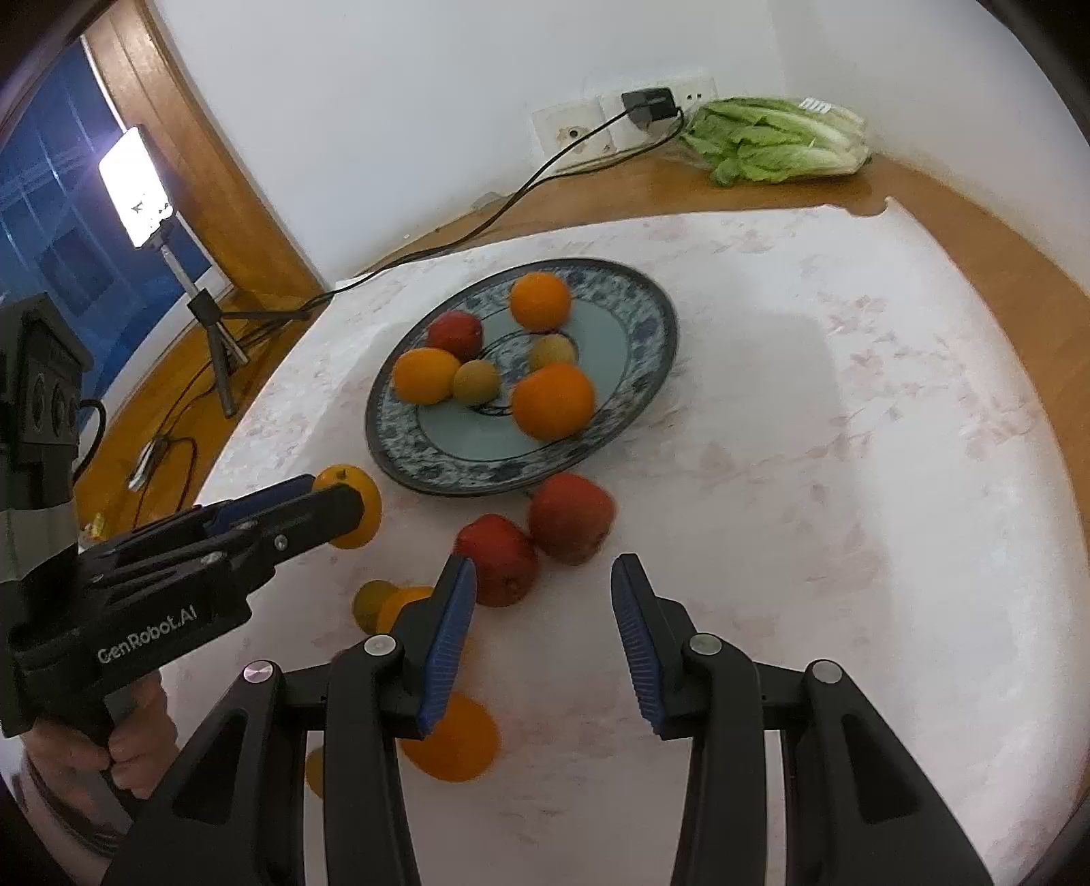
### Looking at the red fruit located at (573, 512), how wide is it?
Around 29 millimeters across.

